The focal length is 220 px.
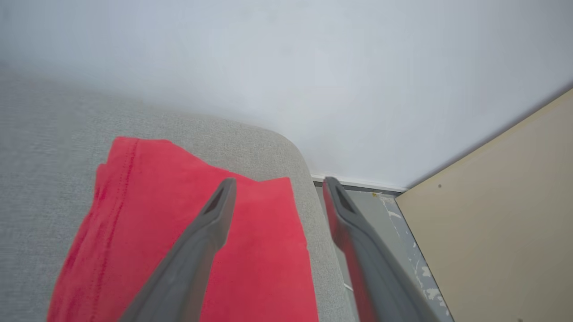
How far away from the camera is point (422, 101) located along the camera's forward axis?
1.815 ft

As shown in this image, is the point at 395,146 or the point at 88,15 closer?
the point at 88,15

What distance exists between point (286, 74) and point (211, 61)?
0.144 metres

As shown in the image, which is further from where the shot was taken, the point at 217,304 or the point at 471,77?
the point at 471,77

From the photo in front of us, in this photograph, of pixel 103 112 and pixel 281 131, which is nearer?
pixel 103 112

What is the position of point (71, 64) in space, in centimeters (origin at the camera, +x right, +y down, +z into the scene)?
(-36.7, -19.4, 35.8)

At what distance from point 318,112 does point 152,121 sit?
1.193ft

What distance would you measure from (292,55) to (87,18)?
1.078 ft

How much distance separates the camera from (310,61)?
1.407 feet

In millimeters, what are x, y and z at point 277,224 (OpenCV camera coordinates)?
(-10, 52, 242)

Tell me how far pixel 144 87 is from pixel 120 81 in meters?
0.039

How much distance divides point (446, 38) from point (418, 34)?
0.067 m

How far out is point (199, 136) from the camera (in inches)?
12.30

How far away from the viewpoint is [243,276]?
193mm

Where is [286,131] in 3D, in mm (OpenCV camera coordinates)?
(2, -118, 563)

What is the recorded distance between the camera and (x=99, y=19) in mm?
317

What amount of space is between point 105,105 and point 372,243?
1.111 feet

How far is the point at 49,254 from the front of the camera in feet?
0.529

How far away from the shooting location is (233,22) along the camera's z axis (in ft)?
1.165

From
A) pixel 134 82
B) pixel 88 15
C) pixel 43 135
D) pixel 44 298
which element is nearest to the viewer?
pixel 44 298

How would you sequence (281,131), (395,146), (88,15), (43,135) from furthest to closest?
(395,146) → (281,131) → (88,15) → (43,135)

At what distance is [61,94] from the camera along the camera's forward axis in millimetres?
246

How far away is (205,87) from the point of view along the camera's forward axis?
0.436 meters
